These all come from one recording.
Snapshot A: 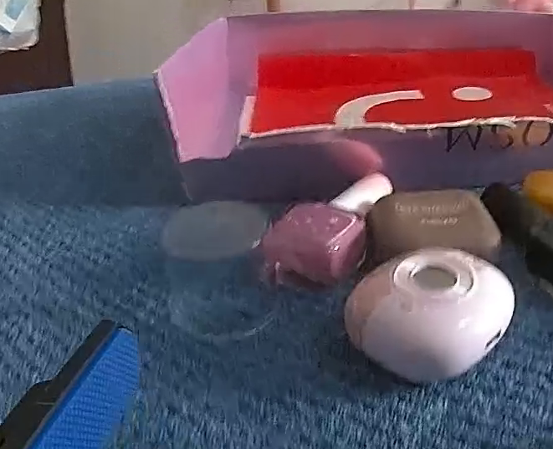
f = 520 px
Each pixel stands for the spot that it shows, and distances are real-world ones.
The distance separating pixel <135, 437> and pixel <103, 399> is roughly 1.7 inches.
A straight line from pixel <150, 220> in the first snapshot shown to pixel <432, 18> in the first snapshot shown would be 12.0 inches long.
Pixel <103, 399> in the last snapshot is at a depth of 3.8 inches.
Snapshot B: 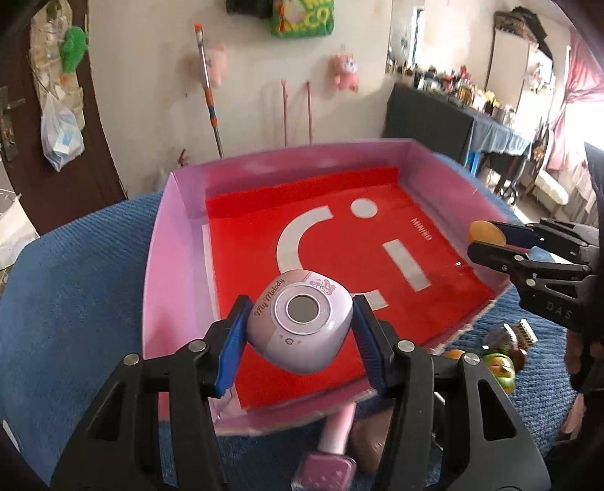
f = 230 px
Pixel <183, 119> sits 39.9 inches from the camera.
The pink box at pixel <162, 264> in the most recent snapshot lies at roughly 5.7 inches from the camera.
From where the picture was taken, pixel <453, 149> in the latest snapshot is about 38.5 inches away.
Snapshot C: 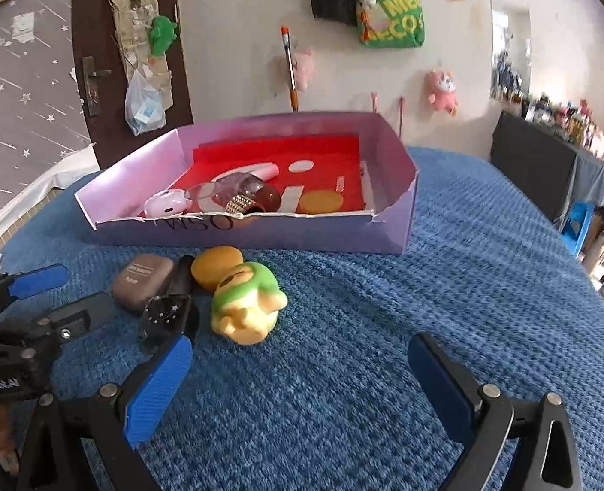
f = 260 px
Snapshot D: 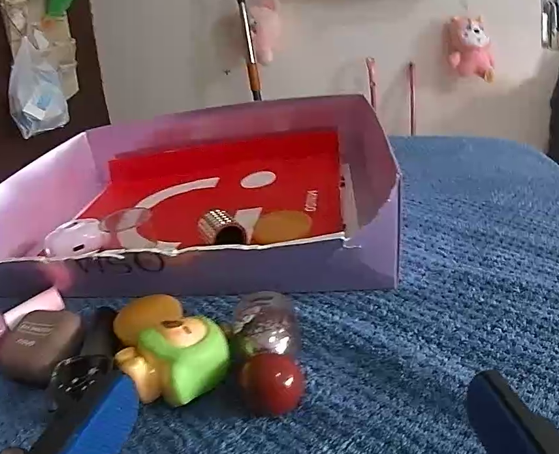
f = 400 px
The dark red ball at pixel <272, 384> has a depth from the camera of 5.7 inches.
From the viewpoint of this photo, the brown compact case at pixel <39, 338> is 7.2 inches away.
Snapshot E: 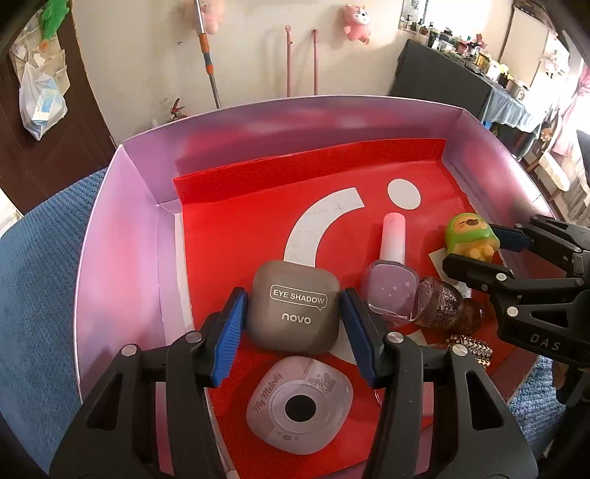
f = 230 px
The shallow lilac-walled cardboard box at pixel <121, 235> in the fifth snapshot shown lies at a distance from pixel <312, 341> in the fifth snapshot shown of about 4.6 inches.
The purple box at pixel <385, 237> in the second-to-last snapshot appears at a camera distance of 7.7 inches.
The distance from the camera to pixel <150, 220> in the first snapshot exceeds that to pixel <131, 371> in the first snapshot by 5.2 inches.
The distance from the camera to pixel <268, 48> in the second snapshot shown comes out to 34.7 inches.
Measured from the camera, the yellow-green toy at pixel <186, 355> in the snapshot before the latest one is 5.8 inches away.
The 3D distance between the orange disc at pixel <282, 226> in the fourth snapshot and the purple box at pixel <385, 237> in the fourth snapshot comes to 3.0 inches.
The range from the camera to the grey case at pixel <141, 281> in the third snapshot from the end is 6.3 inches.
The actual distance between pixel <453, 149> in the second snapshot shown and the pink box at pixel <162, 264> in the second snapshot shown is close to 52.7 inches.
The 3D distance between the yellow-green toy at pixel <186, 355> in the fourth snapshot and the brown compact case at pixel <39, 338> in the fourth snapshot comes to 4.0 inches.
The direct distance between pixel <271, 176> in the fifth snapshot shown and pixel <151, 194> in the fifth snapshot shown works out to 3.8 inches.
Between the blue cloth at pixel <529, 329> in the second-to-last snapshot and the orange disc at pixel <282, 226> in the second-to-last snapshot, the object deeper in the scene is the orange disc.
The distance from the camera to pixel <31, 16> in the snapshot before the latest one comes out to 37.0 inches.
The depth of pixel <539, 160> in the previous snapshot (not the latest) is 14.7 inches.
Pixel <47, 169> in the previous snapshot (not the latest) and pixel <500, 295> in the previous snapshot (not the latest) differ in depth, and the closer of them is pixel <500, 295> in the previous snapshot (not the latest).
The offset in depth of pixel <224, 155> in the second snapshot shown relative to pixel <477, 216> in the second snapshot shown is 41.1 inches.
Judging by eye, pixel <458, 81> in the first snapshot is 16.2 inches from the camera.
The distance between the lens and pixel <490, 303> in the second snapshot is 5.7 inches.
